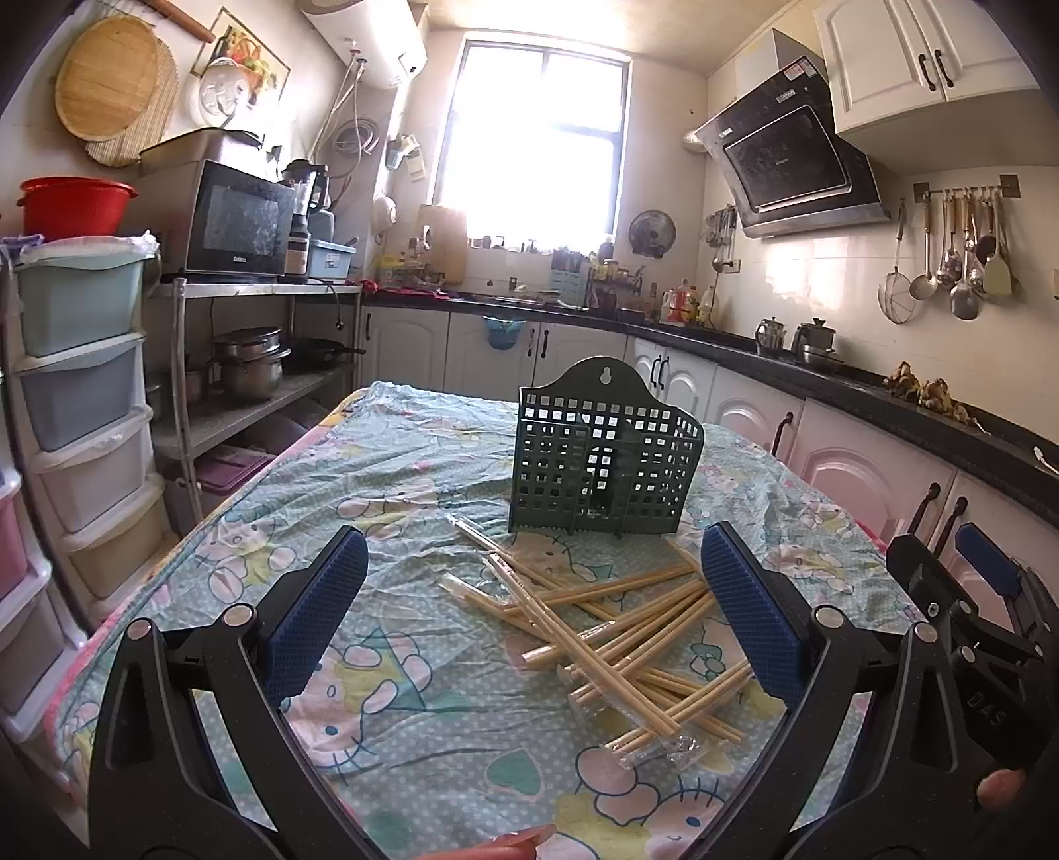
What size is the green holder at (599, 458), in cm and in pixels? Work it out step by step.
Real size ≈ 17.5 cm
Opposite edges: (601, 532), (616, 360)
Apparent size = √((616 − 601)² + (532 − 360)²) = 173 px
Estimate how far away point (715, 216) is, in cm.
198.7
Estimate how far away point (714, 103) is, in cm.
185.1
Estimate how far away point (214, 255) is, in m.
0.66
